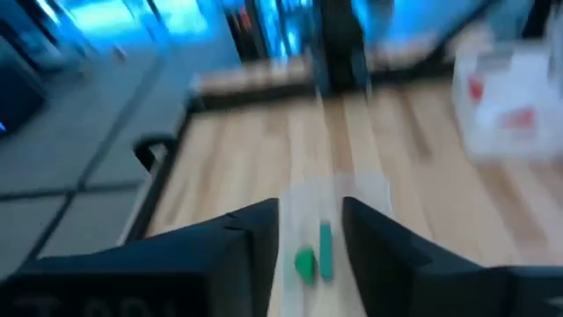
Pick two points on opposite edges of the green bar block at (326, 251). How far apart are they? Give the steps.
Real size ≈ 8.2 cm
Edges: (326, 223), (326, 281)
Size in the image = 281 - 223 = 58 px
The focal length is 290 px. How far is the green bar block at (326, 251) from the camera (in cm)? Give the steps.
Distance from the camera = focal length · real size / size in the image = 290 · 8.2 / 58 = 41.0 cm
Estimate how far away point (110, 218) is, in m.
1.651
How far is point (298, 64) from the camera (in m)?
0.722
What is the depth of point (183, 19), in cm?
337.9
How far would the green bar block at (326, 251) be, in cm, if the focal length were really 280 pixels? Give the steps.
Distance from the camera = focal length · real size / size in the image = 280 · 8.2 / 58 = 39.6 cm
